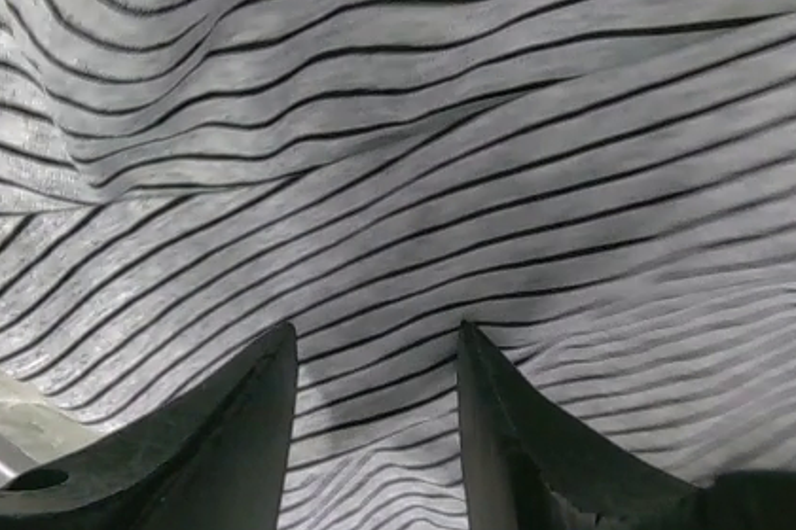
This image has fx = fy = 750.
> Side offset from my fingertips to the striped cloth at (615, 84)?
A) 1.5 inches to the right
B) 1.5 inches to the left
A
> What distance is the striped cloth from the camera at?
A) 2.5 inches
B) 4.6 inches
B
